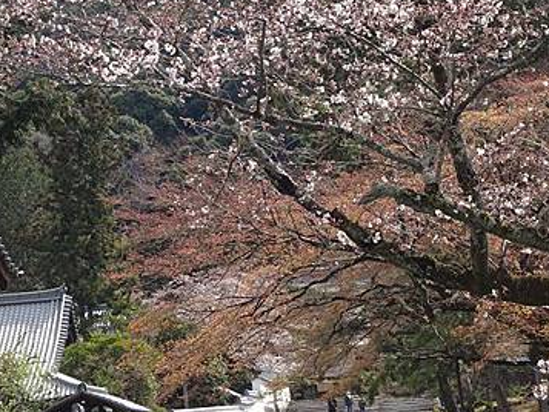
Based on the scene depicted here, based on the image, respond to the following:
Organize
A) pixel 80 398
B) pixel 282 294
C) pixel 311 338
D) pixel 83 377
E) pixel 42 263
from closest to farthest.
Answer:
pixel 282 294
pixel 311 338
pixel 80 398
pixel 83 377
pixel 42 263

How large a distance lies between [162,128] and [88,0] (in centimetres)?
4709

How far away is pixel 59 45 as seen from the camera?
1121cm

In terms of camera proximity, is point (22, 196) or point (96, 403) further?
point (22, 196)

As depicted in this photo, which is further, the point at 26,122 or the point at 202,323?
the point at 26,122

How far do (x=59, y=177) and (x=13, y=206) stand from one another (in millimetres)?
5204

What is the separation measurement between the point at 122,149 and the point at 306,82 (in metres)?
36.1

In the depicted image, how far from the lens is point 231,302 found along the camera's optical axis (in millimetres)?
18479

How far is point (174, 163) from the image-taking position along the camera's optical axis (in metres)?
21.7

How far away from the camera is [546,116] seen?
16.2m

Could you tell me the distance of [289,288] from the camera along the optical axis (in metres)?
16.7

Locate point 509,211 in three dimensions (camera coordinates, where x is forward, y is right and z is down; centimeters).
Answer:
(1154, 210, 5)

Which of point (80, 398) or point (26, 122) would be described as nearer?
point (26, 122)

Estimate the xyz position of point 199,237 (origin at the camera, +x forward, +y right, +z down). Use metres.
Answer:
(19.09, -1.11, 0.47)

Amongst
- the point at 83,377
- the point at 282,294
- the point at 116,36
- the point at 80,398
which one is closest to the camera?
the point at 116,36

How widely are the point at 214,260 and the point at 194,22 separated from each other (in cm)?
670

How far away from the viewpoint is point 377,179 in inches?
700

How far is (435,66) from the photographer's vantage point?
10.6 metres

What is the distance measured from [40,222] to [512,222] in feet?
135

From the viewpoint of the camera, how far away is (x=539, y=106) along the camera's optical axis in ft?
56.1

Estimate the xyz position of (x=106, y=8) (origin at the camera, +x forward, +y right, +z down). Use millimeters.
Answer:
(11503, -1482, -1746)

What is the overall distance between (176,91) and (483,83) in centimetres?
244

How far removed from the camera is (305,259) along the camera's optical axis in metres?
16.5
